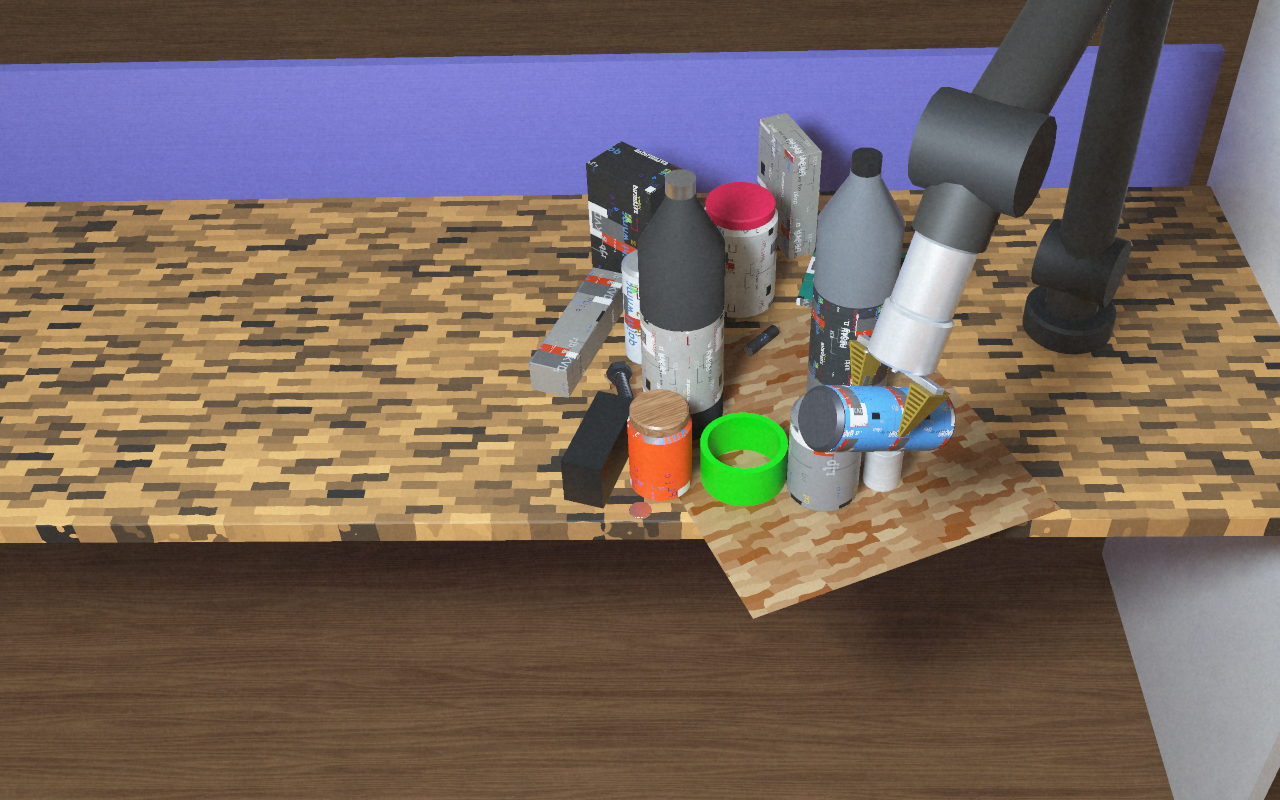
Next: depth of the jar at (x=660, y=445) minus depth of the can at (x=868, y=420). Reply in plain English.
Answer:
Just about 1.0 feet.
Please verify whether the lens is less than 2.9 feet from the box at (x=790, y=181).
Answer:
no
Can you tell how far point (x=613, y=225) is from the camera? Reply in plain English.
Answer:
Maybe 5.6 feet.
